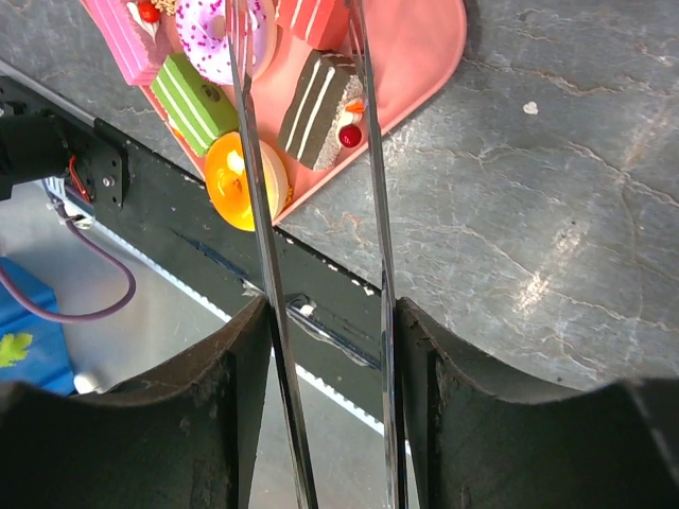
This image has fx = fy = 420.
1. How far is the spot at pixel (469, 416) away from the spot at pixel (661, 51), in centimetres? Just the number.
20.3
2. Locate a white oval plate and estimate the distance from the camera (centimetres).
No white oval plate visible
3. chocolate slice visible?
Yes
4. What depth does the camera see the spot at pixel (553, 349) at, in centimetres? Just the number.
25.8
